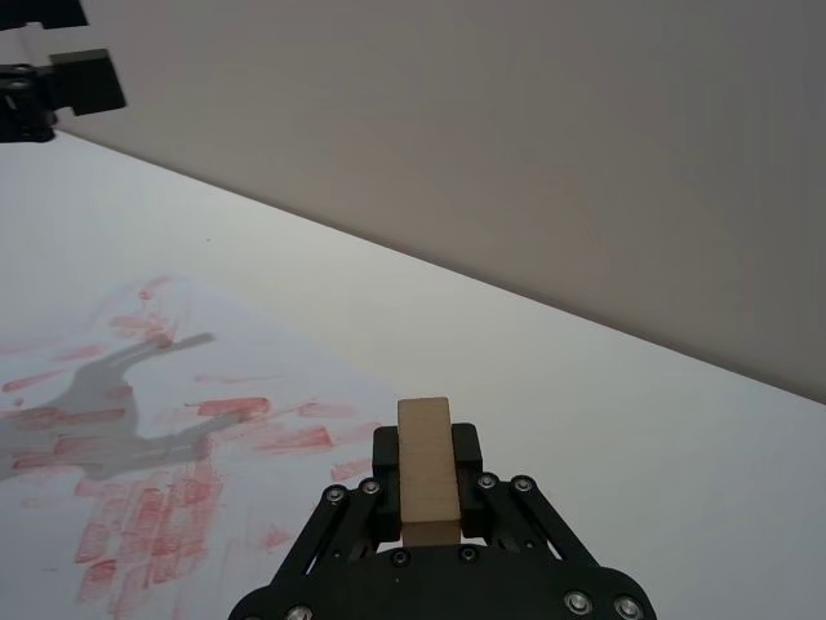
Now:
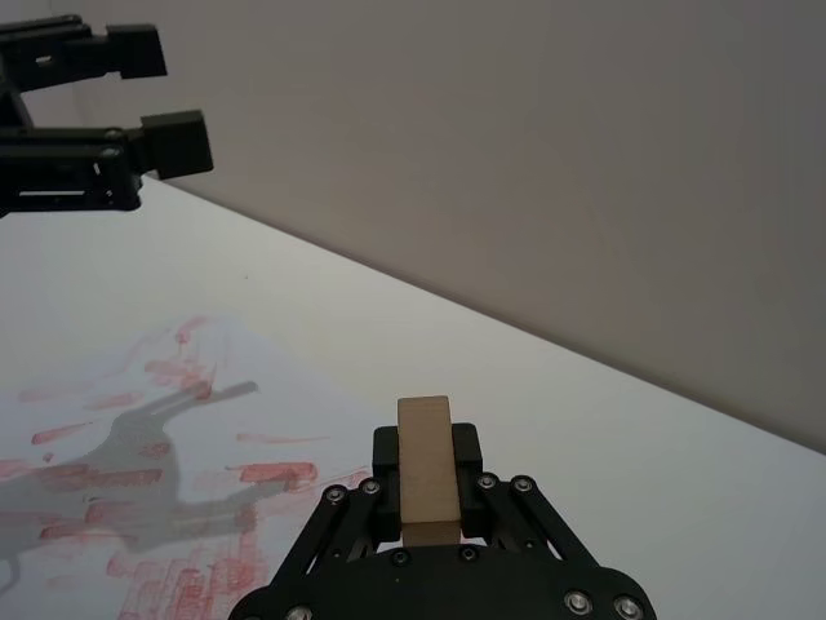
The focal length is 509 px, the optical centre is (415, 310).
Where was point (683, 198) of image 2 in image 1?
[609, 141]
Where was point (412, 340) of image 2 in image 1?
[366, 290]
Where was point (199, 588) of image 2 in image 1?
[158, 503]
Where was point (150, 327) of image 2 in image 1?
[115, 287]
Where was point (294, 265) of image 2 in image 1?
[256, 227]
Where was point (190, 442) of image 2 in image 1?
[152, 384]
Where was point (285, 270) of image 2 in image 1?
[247, 232]
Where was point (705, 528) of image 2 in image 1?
[624, 440]
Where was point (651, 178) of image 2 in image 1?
[579, 124]
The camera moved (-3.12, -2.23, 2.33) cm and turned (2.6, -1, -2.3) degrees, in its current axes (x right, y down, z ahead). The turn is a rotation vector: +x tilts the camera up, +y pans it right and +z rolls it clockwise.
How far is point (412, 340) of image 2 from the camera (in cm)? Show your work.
In image 1: (366, 290)
Lens distortion: small
Without the rotation = (366, 290) rotated by (-2.6, 1, 2.3) degrees = (375, 311)
Parallax in x = 375 - 412 = -37 px
Pixels from centre = 375 - 415 = -40 px
Depth = (focal length · move right - pixels from centre · move ahead) / parallax = (509 · (-3.12) - (-40) · 2.33) / (-37) = (-1588.08 - (-93.2)) / (-37) = -1494.88 / (-37) = 40.4 cm
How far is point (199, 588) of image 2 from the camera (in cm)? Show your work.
In image 1: (158, 503)
Lens distortion: small
Without the rotation = (158, 503) rotated by (-2.6, 1, 2.3) degrees = (157, 518)
Parallax in y = 518 - 588 = -70 px
Pixels from centre = 518 - 310 = 208 px
Depth = (focal length · move down - pixels from centre · move ahead) / parallax = (509 · (-2.23) - 208 · 2.33) / (-70) = (-1135.07 - 484.64) / (-70) = -1619.71 / (-70) = 23.1 cm
